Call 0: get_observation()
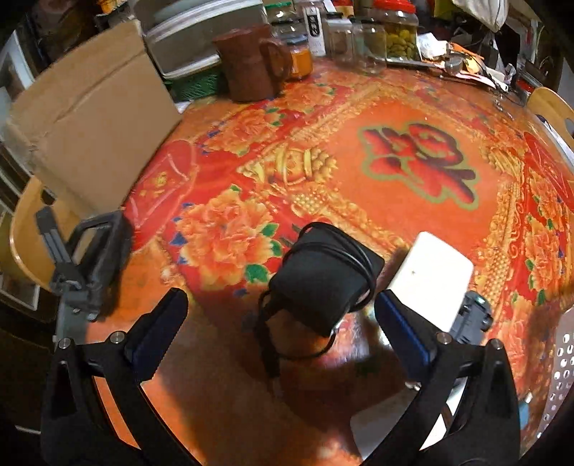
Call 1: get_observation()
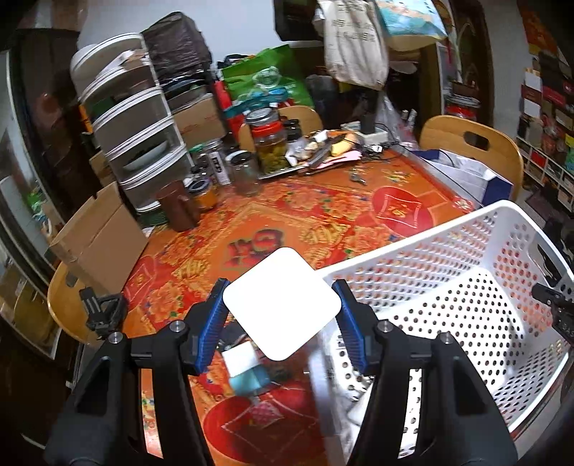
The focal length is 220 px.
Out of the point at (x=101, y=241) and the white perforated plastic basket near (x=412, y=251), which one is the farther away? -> the point at (x=101, y=241)
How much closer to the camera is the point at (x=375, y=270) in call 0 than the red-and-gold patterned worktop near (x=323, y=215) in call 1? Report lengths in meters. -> 0.343 m
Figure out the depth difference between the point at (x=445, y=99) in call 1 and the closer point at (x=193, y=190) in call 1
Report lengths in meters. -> 0.902 m
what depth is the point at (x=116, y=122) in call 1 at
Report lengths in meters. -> 0.411 m
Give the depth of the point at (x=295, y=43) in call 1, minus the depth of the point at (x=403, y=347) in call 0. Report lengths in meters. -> 0.945 m
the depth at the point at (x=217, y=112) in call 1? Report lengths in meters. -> 0.891 m
